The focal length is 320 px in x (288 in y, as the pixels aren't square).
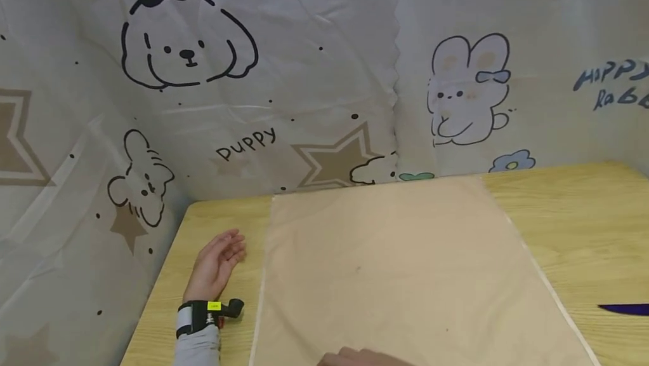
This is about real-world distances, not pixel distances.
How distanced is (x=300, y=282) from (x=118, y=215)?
37.4cm

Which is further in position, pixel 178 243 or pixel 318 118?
pixel 178 243

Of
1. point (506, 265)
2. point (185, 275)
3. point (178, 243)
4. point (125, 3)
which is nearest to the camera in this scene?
point (125, 3)

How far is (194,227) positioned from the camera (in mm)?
739

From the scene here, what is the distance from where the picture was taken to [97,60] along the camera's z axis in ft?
1.86

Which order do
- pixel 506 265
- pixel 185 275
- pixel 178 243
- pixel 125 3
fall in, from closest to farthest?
pixel 125 3
pixel 506 265
pixel 185 275
pixel 178 243

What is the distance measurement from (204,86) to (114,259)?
37.8 cm

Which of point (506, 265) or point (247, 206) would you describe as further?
point (247, 206)

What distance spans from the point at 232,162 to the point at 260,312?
0.34 m

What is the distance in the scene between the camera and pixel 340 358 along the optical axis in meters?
0.40

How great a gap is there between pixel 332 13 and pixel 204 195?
55.3 cm

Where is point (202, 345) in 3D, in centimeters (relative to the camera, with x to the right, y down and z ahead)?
(-18.7, 27.5, 47.9)

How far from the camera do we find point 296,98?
1.896 feet

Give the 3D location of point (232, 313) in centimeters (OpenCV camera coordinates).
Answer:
(-15.3, 24.1, 52.4)

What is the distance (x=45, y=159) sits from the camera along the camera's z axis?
0.44 m

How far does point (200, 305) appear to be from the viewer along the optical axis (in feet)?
1.70

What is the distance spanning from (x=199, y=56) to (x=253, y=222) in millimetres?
402

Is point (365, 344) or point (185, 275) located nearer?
point (365, 344)

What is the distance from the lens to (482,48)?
0.54 meters

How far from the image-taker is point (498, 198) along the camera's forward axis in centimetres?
68.9

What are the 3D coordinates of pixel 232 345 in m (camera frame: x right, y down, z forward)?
(-0.154, 0.300, 0.528)

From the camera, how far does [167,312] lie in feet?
1.92

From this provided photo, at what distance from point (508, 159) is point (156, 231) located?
2.599 feet
